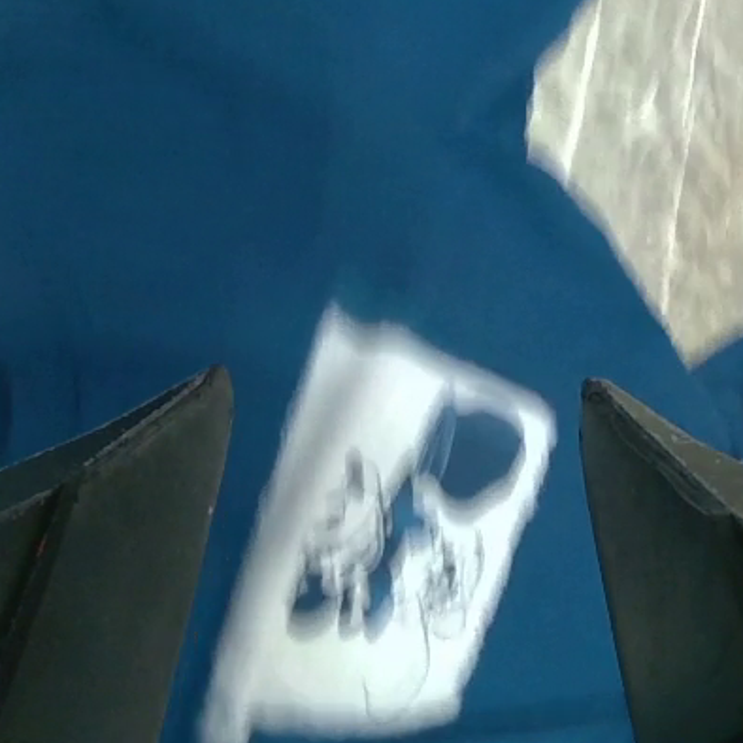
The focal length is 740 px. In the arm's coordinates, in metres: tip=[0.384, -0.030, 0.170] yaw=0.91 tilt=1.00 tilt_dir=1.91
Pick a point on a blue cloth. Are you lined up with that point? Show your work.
Blue cloth: pixel (232, 110)
Spot straight below the gripper: (148, 321)
Offset right in the picture ≈ 0.032 m
Offset up in the picture ≈ 0.077 m
Picture right, in the arm's axes = (cos(yaw), sin(yaw)) = (cos(0.91), sin(0.91)) = (0.614, 0.790)
Picture up, in the arm's axes = (-sin(yaw), cos(yaw)) = (-0.790, 0.614)
Move = offset right · picture right + offset up · picture up = 0.032 · (0.614, 0.790) + 0.077 · (-0.790, 0.614) = (-0.041, 0.073) m
Goal = tip + move = (0.384, -0.030) + (-0.041, 0.073) = (0.343, 0.043) m
Distance to move = √((-0.041)² + 0.073²) = 0.084 m
Lined up (within 0.02 m)? 0.084 ≥ 0.02, so no
